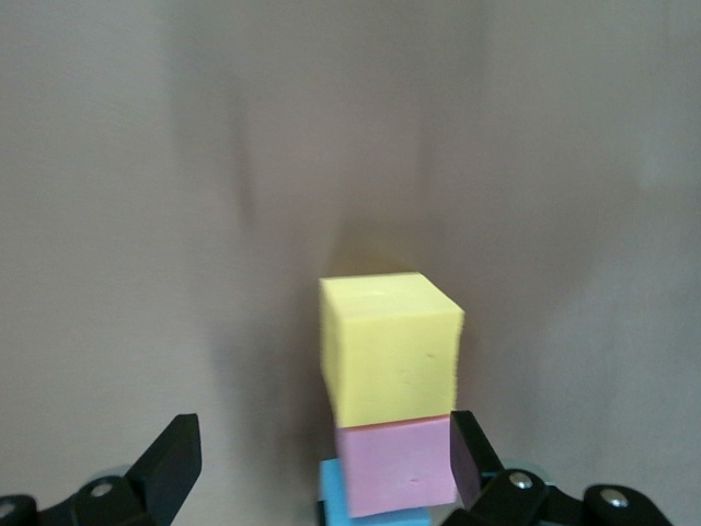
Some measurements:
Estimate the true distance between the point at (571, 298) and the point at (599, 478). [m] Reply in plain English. The distance is about 0.181 metres.
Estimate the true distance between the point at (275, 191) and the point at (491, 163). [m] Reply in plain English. The distance is about 0.125 metres.
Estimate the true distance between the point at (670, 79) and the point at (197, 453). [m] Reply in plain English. The distance is about 0.322 metres.
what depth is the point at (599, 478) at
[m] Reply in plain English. Roughly 0.355 metres from the viewpoint.
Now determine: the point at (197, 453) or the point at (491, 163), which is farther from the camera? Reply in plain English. The point at (491, 163) is the more distant one.
